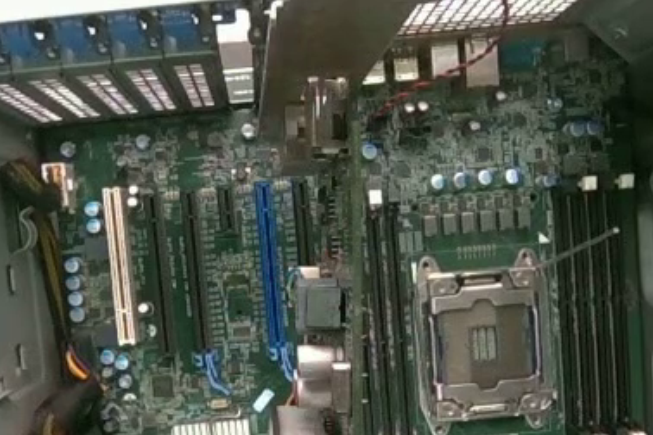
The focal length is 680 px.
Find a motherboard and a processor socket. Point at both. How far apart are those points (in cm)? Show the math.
Motherboard: at (206, 256), depth ≈ 37.8 cm
Processor socket: at (479, 320), depth ≈ 37.8 cm
Gap in the image plane ≈ 15.6 cm
Depth gap = 37.8 - 37.8 = 0.0 cm
Straight-line distance = √(gap in the image plane² + depth gap²) = √(15.6² + 0.0²) = 15.6 cm
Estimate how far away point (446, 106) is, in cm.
37.3
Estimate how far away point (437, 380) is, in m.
0.38
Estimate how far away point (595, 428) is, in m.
0.38
